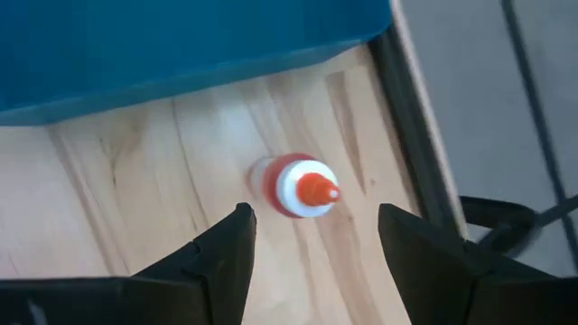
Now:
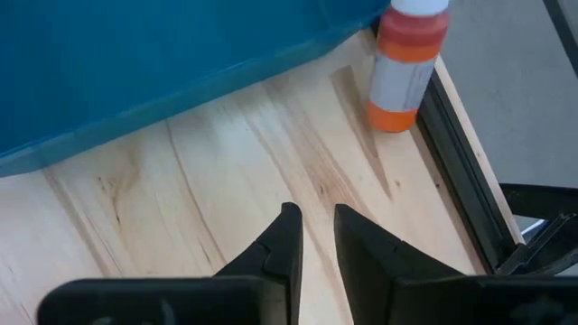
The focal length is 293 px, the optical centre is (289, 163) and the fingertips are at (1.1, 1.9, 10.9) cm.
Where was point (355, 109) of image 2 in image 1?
[344, 112]
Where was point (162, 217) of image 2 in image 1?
[156, 183]
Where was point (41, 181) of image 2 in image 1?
[44, 136]
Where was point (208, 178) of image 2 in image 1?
[204, 154]
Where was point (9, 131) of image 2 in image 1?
[18, 84]
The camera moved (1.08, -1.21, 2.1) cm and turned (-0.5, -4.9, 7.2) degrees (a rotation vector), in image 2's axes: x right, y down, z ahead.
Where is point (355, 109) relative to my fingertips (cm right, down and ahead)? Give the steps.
In image 1: (344, 112)
Lens distortion: small
With the camera's turn undone = (344, 112) rotated by (0.5, 4.9, -7.2) degrees = (363, 100)
Parallax in y = 100 - 109 = -9 px, too small to triangulate
Depth by eye ≈ 22.1 cm
Right of the camera = (x - centre x) · depth / focal length = (355 - 289) · 22.1 / 293 = 5.0 cm
Down from the camera = (y - centre y) · depth / focal length = (109 - 163) · 22.1 / 293 = -4.1 cm
From the fingertips = (right, down, depth) - fingertips = (5.0, -4.1, 22.1) - (1.1, 1.9, 10.9) = (3.9, -6.0, 11.2) cm
If I closed now, would that point be between the fingertips? no
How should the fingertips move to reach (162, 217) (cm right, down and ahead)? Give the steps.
In image 1: (156, 183)
Lens distortion: small
With the camera's turn undone = (156, 183) rotated by (0.5, 4.9, -7.2) degrees = (188, 194)
Parallax in x = 188 - 162 = 26 px
Pixels from centre = 188 - 289 = -101 px
Depth = (focal length · move right - pixels from centre · move ahead) / parallax = (293 · 1.08 - (-101) · 2.1) / 26 = (316.44 - (-212.1)) / 26 = 528.54 / 26 = 20.3 cm
Right of the camera = (x - centre x) · depth / focal length = (162 - 289) · 20.3 / 293 = -8.8 cm
Down from the camera = (y - centre y) · depth / focal length = (217 - 163) · 20.3 / 293 = 3.7 cm
From the fingertips = (right, down, depth) - fingertips = (-8.8, 3.7, 20.3) - (1.1, 1.9, 10.9) = (-9.9, 1.8, 9.4) cm
If I closed now, would that point be between the fingertips? no
